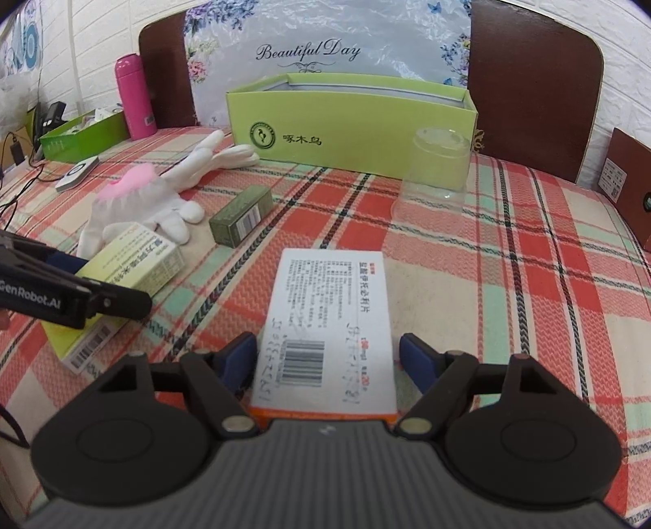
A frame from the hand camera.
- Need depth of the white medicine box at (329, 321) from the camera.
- approx. 0.143 m
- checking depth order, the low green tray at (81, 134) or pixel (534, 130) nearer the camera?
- pixel (534, 130)
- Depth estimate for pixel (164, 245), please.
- approx. 0.198 m
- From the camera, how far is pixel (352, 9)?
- approx. 0.317 m
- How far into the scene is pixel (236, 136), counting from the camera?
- approx. 0.344 m
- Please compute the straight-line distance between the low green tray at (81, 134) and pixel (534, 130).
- approx. 0.810 m
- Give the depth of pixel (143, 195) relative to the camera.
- approx. 0.263 m
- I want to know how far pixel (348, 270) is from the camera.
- approx. 0.167 m
